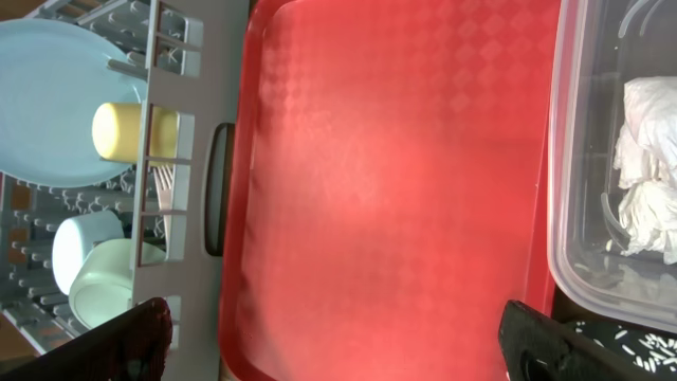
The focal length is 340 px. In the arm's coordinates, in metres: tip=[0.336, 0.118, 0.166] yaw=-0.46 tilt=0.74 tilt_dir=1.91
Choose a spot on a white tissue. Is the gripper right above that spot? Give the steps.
White tissue: pixel (651, 168)
Spot straight below the gripper: (471, 252)
Gap right in the image: about 0.090 m
Gap up in the image: about 0.050 m
Image right, in the arm's axes = (cos(yaw), sin(yaw)) = (cos(-0.46), sin(-0.46)) = (0.896, -0.444)
Image up, in the arm's axes = (-sin(yaw), cos(yaw)) = (0.444, 0.896)
Move = gap right * image right + gap up * image up = 0.090 * (0.896, -0.444) + 0.050 * (0.444, 0.896) = (0.103, 0.005) m
New position = tip + move = (0.336, 0.118) + (0.103, 0.005) = (0.439, 0.123) m
Length of the move = sqrt(0.103^2 + 0.005^2) = 0.103 m
Lined up (within 0.02 m)? 0.103 >= 0.02, so no
